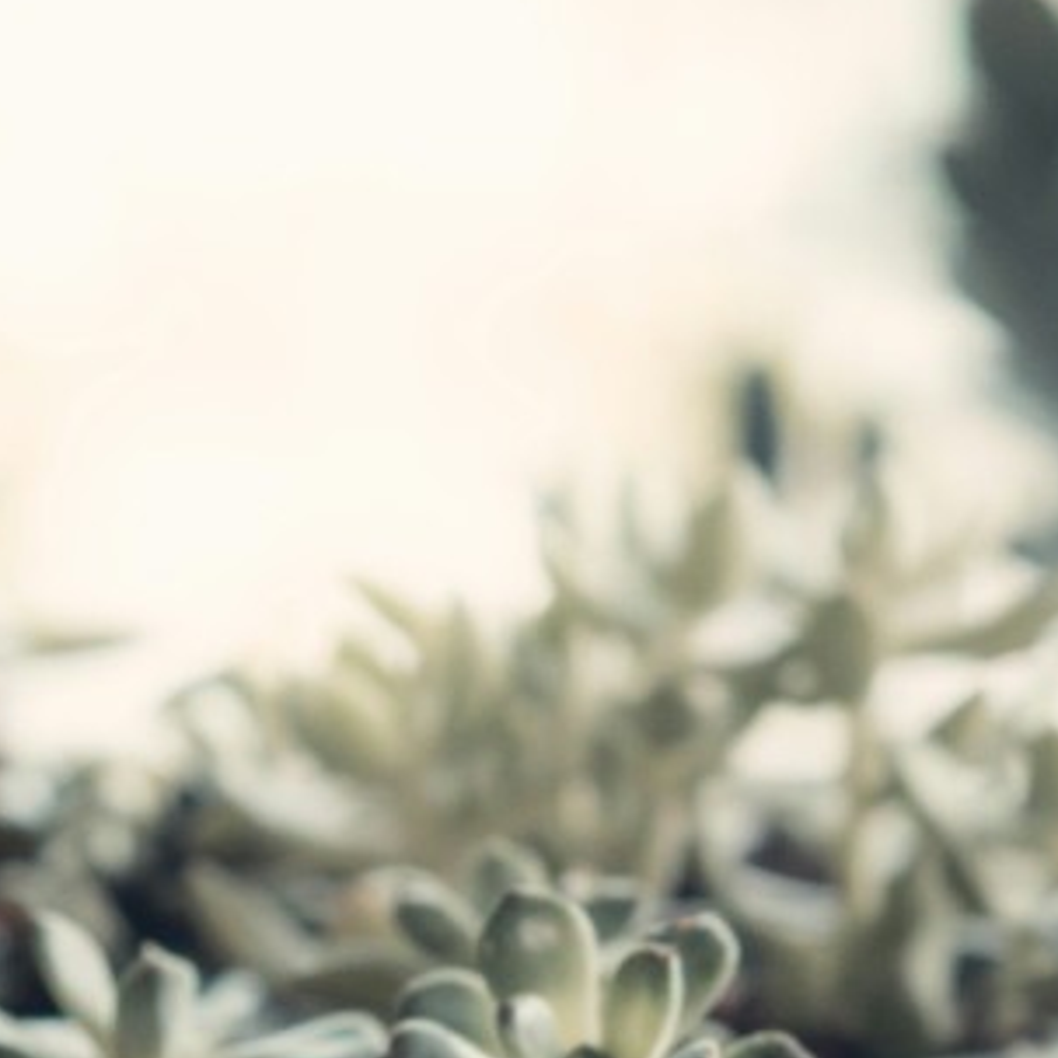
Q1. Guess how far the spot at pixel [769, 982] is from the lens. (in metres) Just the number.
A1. 0.795

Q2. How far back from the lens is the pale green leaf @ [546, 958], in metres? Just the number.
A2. 0.621

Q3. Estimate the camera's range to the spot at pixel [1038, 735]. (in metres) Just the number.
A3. 0.768

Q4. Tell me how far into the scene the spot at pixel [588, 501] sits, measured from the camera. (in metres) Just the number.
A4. 0.839

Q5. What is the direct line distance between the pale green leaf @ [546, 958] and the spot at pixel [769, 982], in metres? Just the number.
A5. 0.178

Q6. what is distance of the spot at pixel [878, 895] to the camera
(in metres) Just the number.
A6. 0.778

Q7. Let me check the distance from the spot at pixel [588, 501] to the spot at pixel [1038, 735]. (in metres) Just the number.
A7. 0.120

